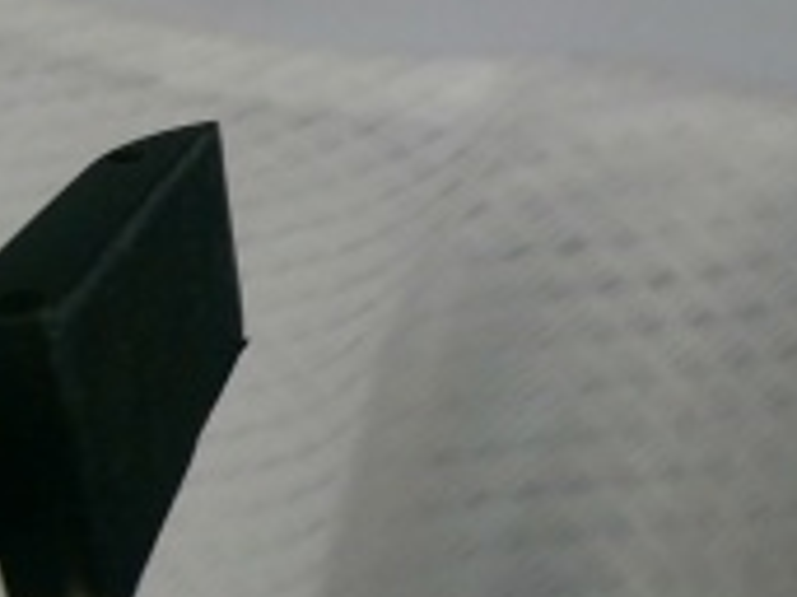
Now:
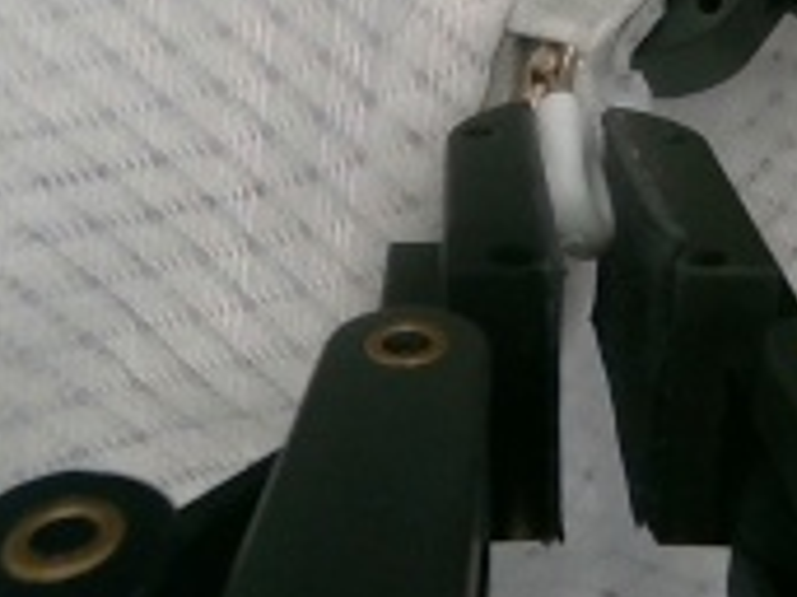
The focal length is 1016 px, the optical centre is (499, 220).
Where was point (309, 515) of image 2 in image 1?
on the gripper
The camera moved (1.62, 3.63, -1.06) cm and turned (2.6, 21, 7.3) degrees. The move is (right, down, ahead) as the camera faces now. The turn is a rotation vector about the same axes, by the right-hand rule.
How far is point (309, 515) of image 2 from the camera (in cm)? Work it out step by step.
Same point in image 1: it moves with the camera, so can't triangulate
Depth ~ 5.9 cm
